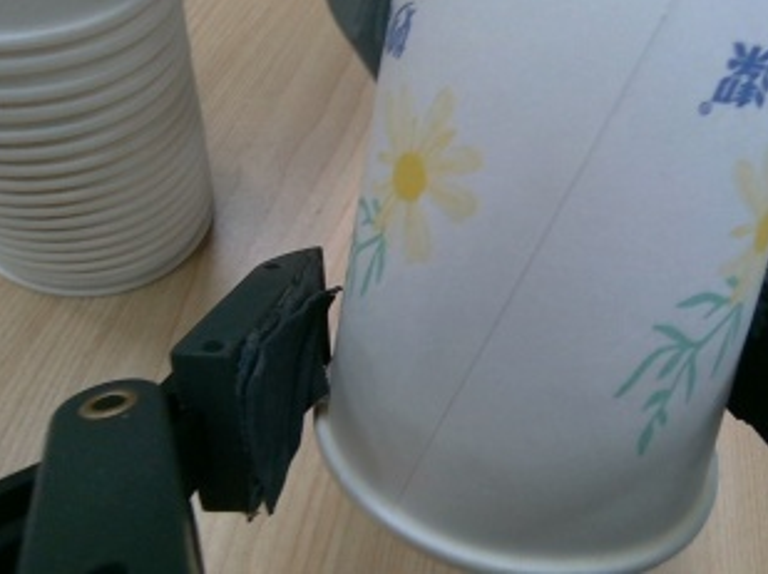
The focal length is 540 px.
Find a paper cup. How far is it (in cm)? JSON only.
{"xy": [592, 108], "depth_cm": 5.7}
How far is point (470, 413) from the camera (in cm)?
7.0
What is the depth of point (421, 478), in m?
0.07
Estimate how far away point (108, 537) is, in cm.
4.7
